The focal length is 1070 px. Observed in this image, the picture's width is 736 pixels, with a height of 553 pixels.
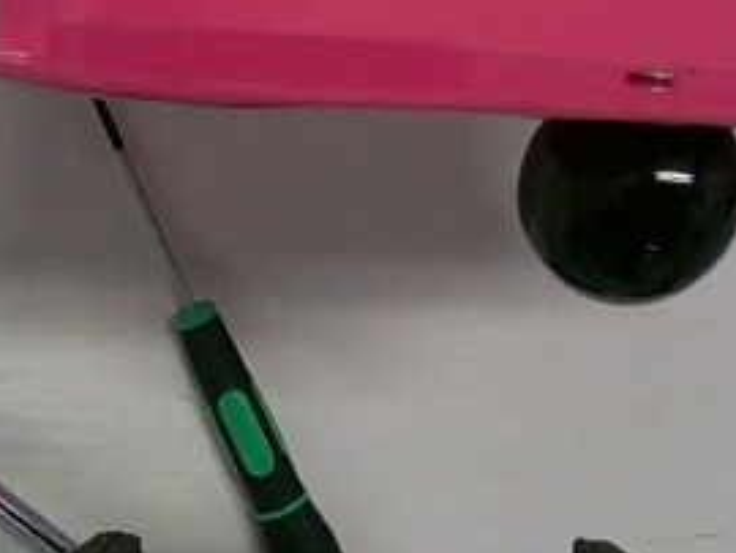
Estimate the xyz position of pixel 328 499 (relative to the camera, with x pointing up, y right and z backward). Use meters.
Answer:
(-0.055, -0.010, -0.260)

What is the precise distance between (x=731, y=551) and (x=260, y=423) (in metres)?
0.178

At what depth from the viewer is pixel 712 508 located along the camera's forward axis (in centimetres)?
32.6

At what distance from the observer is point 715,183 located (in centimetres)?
14.0

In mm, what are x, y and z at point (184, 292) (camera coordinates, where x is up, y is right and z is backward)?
(-4, -40, -240)

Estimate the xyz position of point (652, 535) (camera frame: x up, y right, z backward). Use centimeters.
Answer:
(-7.8, 8.6, -31.4)

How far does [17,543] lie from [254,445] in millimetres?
55

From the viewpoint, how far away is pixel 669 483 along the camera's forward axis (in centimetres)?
31.6

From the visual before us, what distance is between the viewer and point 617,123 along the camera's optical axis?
0.452 ft

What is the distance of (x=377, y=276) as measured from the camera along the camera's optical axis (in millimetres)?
264

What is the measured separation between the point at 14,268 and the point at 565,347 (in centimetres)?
14.7

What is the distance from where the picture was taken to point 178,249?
0.786 feet

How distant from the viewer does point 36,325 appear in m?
0.225

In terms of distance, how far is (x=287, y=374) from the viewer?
25.3cm

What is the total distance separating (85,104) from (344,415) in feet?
0.302

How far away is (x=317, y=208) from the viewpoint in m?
0.256

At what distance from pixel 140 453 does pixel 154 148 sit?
0.218 feet

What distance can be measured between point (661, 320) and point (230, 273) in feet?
0.439
